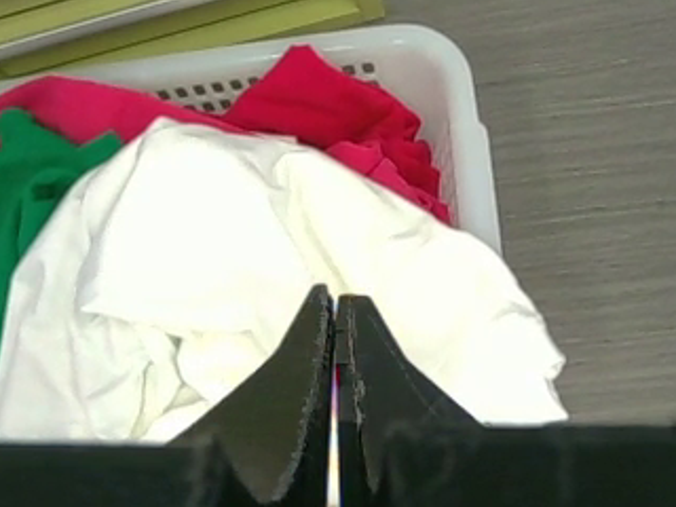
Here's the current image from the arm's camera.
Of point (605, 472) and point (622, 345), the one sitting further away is point (622, 345).
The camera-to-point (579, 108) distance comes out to 20 inches.
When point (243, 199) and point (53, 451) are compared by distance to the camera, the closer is point (53, 451).
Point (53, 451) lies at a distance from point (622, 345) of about 18 inches.
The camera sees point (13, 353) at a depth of 15 inches.
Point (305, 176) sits 15 inches from the camera.
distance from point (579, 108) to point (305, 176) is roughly 8 inches
